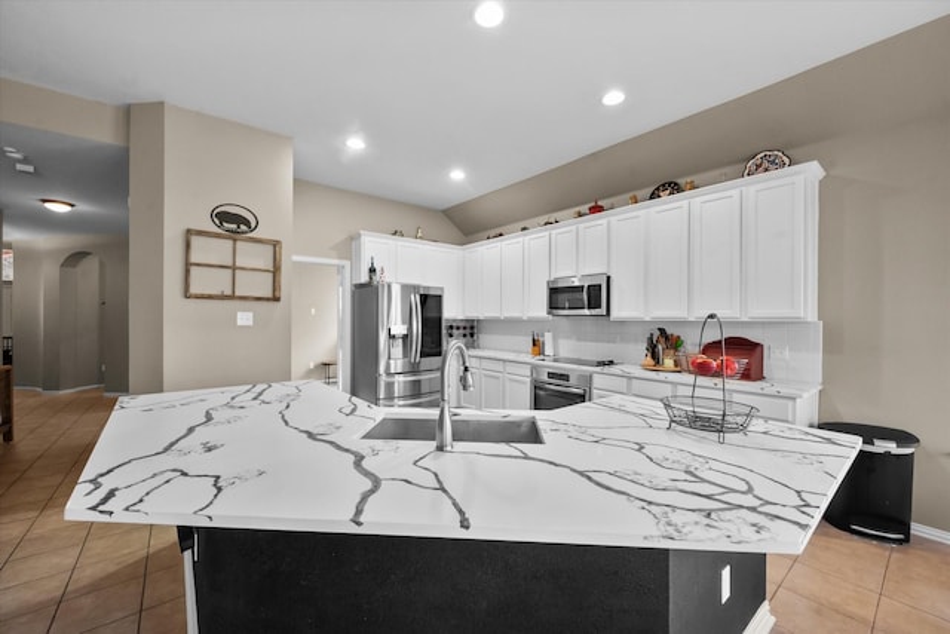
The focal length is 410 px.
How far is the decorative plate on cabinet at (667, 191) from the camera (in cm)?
370.0
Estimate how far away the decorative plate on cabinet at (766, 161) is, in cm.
307.0
